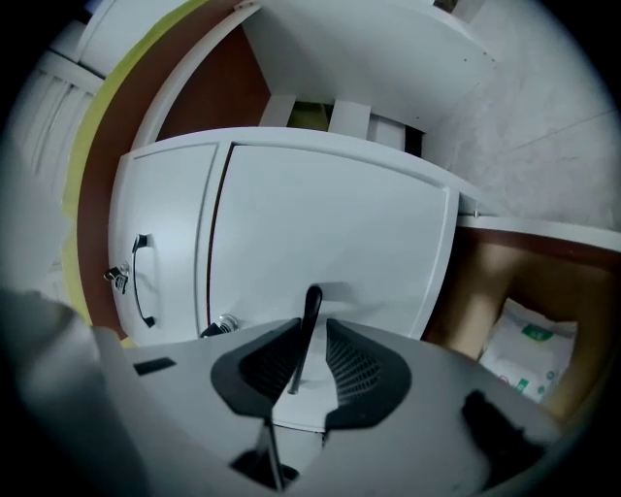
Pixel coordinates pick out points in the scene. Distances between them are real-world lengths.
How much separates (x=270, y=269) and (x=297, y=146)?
0.092 meters

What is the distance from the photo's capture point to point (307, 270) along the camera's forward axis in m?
0.102

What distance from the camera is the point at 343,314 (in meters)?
0.103

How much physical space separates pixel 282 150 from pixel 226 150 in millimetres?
49

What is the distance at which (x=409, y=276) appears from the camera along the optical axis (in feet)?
0.320

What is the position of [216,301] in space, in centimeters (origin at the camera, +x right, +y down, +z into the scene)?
(-8.3, 4.5, 10.9)

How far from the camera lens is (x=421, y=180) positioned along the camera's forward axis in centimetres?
9.0

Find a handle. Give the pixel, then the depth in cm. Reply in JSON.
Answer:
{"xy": [310, 306], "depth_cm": 11.0}

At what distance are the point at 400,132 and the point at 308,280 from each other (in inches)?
31.86

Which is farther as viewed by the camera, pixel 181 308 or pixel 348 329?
pixel 181 308

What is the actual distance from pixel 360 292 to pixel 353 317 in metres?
0.021

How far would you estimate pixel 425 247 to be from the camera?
9.5cm

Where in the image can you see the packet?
(529,354)

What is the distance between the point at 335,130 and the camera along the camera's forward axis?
470mm

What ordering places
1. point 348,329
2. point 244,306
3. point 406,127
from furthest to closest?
point 406,127 > point 244,306 > point 348,329

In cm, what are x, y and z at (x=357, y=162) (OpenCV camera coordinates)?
(3.1, -6.1, 9.2)

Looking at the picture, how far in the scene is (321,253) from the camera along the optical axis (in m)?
0.100

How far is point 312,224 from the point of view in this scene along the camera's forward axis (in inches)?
3.89
